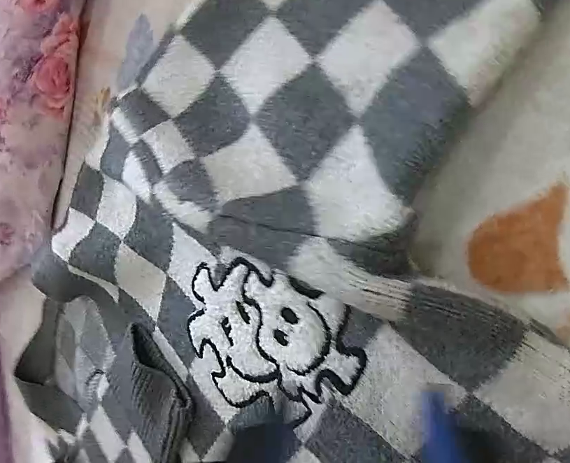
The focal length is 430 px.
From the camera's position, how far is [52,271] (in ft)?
1.105

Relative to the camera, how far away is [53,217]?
39.2 centimetres

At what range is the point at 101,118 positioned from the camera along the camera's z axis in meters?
0.324

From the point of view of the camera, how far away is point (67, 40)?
12.67 inches

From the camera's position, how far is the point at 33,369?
0.439 meters

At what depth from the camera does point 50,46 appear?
30.9 cm
